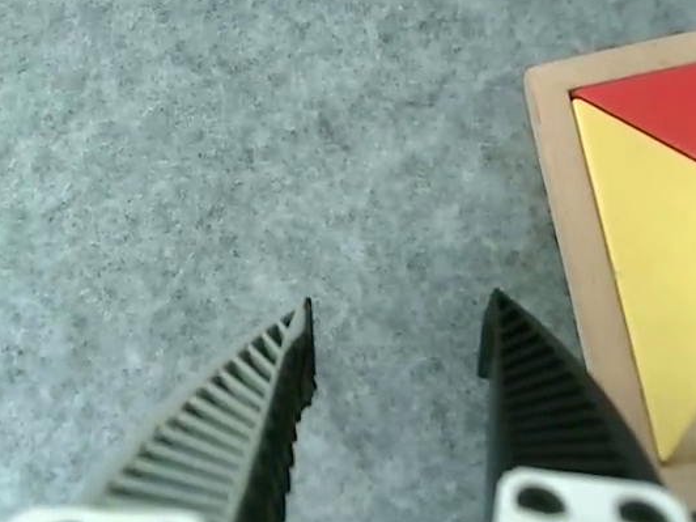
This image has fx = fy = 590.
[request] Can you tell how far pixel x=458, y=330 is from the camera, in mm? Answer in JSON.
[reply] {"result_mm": 164}
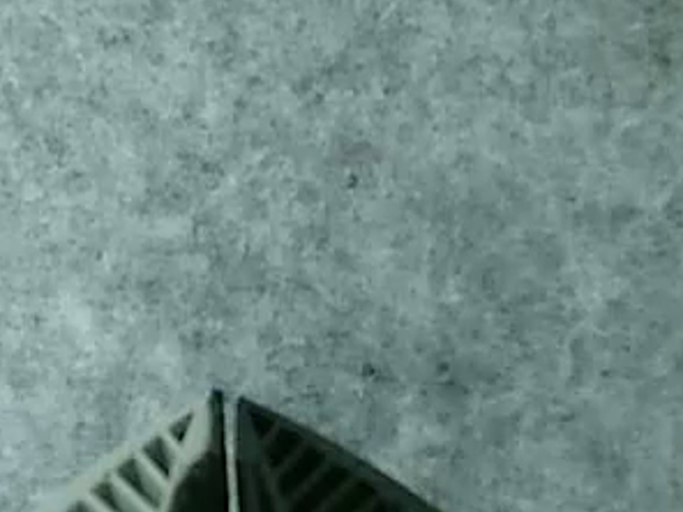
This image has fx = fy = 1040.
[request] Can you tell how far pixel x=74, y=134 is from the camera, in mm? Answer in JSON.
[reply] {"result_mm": 146}
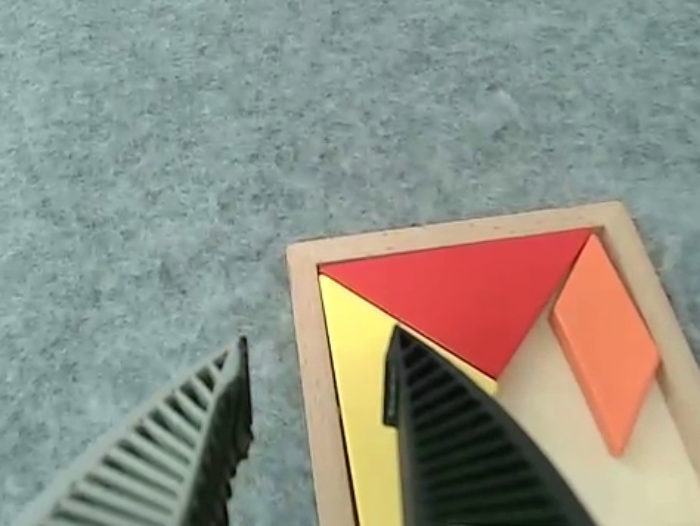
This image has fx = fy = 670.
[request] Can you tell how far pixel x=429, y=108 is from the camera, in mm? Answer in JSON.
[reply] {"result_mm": 280}
